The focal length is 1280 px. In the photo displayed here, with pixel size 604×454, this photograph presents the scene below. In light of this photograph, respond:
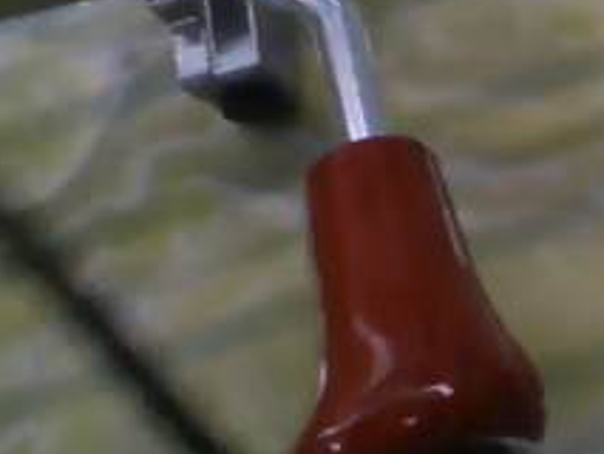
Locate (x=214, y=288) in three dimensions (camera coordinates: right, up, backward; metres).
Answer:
(-0.024, -0.017, -0.371)

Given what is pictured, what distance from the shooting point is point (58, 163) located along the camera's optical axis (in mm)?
399

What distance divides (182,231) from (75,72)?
0.213 ft

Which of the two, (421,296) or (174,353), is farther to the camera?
(174,353)

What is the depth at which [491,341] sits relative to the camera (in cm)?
22.9

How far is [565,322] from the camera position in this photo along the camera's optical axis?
33.2cm

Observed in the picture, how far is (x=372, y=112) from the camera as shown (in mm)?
270

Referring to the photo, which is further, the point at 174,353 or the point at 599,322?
the point at 174,353

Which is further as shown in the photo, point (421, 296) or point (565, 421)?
point (565, 421)

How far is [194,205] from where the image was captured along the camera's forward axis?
0.379 metres

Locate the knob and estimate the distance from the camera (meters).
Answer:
[404, 324], 0.224 meters

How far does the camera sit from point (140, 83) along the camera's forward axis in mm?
396

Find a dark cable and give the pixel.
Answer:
(63, 296)

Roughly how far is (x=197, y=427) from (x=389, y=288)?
0.463ft

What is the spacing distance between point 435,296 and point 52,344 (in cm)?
17.8

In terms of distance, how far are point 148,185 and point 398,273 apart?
6.42 inches

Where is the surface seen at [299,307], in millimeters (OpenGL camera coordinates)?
(-1, -22, -360)

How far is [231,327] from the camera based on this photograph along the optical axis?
0.365 m

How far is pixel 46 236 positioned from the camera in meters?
0.393
